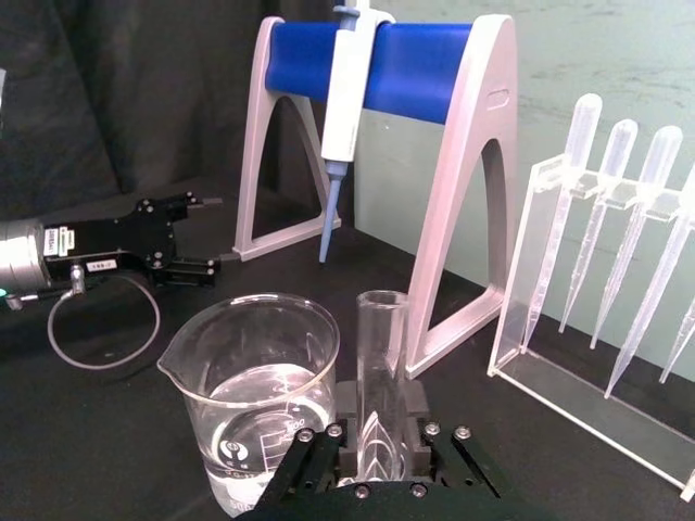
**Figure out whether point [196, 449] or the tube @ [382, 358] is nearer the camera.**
The tube @ [382, 358].

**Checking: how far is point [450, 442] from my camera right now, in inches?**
~5.3 inches.

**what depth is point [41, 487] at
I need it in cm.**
~30.0 centimeters.

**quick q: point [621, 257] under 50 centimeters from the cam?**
Yes.

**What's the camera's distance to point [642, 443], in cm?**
~31.2 centimeters.

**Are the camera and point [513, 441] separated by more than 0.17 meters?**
Yes.

